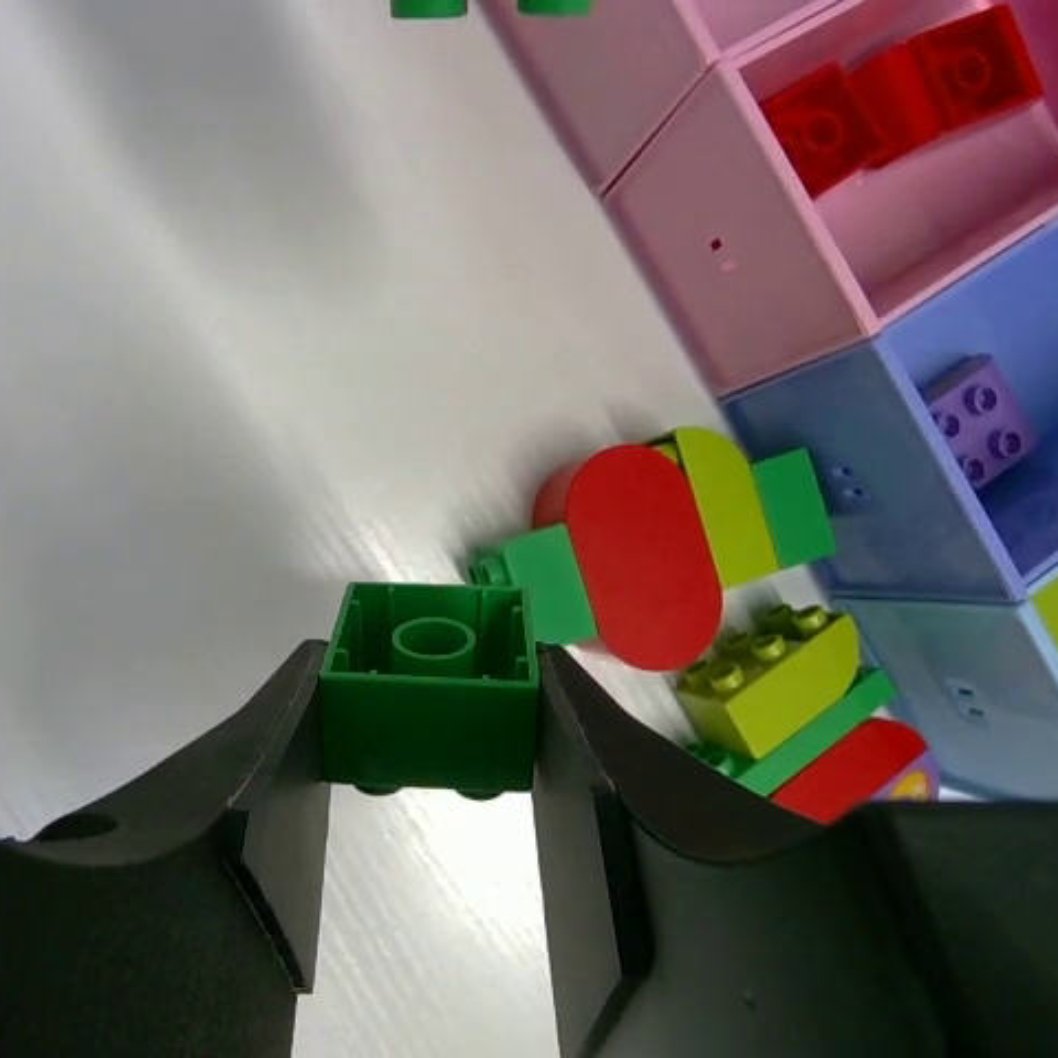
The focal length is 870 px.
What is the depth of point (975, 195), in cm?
29.4
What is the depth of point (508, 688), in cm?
12.2
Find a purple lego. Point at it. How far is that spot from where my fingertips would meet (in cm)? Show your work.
Where the fingertips would meet: at (429, 666), depth ≈ 14.9 cm
Purple lego: at (970, 397), depth ≈ 26.5 cm
Forward = object depth - fingertip depth = 26.5 - 14.9 = 11.6 cm
Right of the fingertips ≈ 16.5 cm
Down from the fingertips ≈ -6.5 cm
Total distance = √(forward² + right² + down²) = √(11.6² + 16.5² + (-6.5)²) = 21.2 cm
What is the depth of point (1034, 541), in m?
0.228
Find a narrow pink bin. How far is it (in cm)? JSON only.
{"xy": [770, 276], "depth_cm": 22.4}
